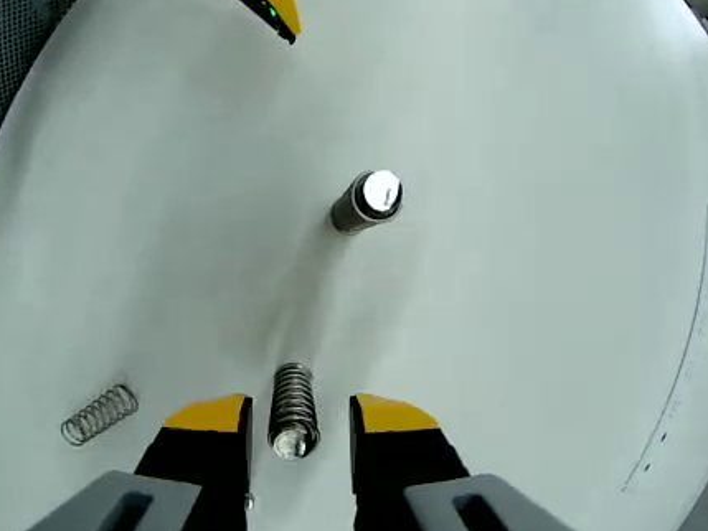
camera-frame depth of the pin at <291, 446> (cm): 9
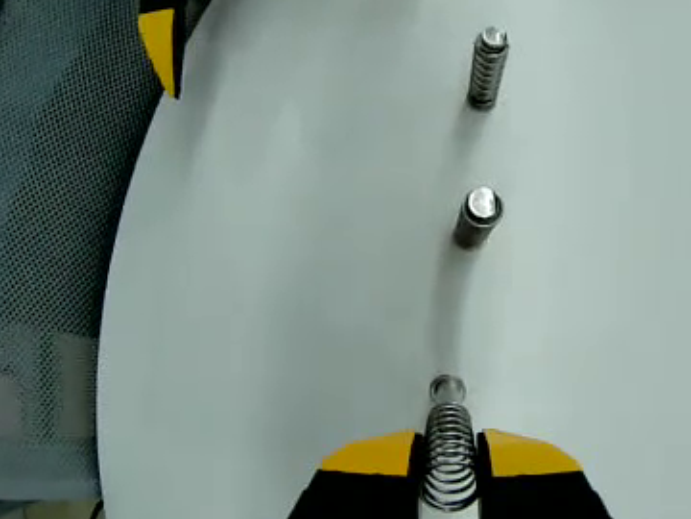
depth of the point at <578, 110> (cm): 19
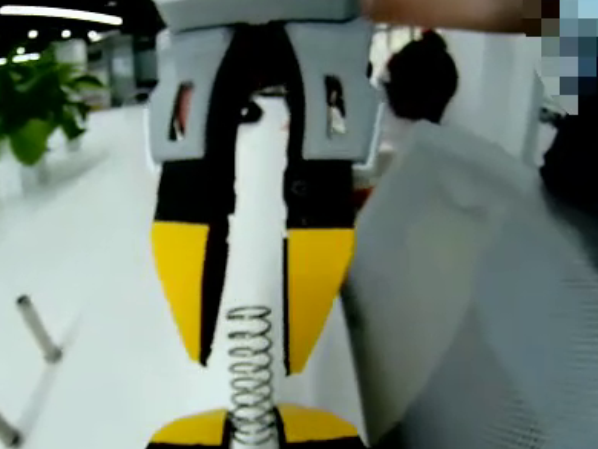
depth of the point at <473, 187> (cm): 21
